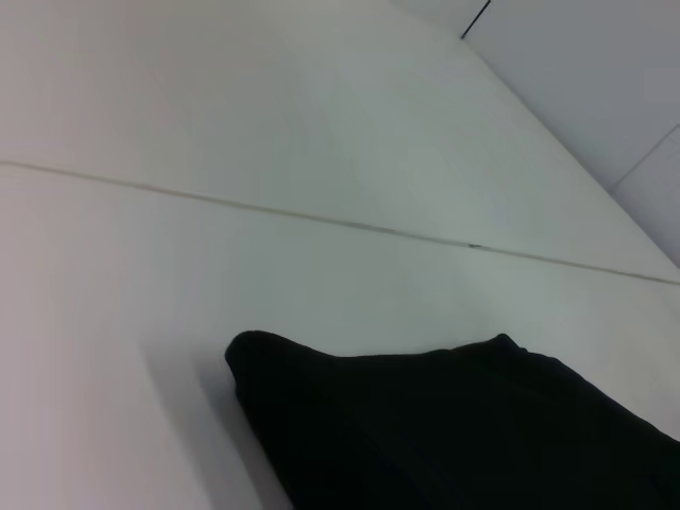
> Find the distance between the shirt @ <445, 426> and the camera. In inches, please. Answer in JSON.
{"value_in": 12.3}
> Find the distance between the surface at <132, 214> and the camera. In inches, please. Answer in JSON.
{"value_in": 12.3}
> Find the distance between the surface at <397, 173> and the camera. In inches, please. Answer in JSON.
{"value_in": 21.3}
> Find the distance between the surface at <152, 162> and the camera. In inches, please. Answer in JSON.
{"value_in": 13.9}
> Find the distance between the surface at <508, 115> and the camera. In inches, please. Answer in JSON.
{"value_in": 36.4}
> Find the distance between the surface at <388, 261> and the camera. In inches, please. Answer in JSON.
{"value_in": 16.7}
